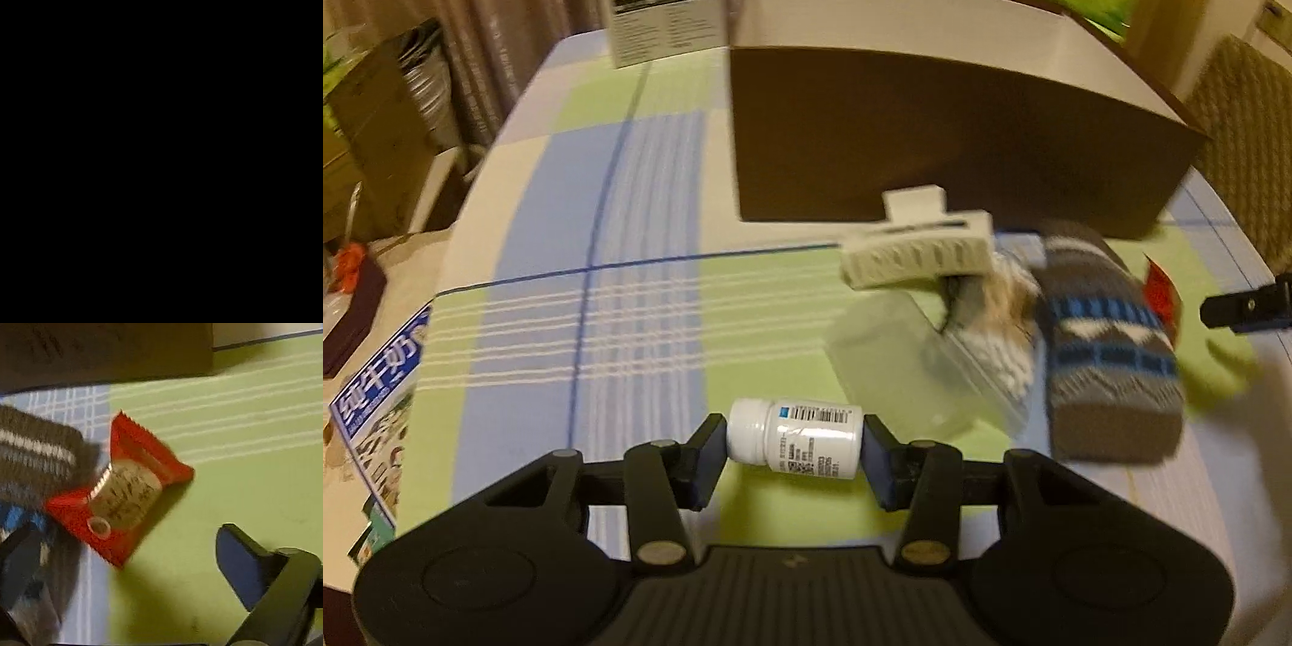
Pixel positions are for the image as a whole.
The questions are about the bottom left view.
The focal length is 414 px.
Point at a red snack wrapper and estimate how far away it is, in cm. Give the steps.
Position in the image: (123, 492)
Edges: (80, 540), (160, 440)
Size in the image = √((160 - 80)² + (540 - 440)²) = 128 px
Actual size ≈ 6.8 cm
Depth = focal length · actual size / size in the image = 414 · 6.8 / 128 = 22.0 cm
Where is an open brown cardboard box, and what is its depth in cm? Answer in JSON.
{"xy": [27, 325], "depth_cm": 22.4}
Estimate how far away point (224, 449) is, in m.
0.225
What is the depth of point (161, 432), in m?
0.243
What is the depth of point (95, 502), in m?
0.198
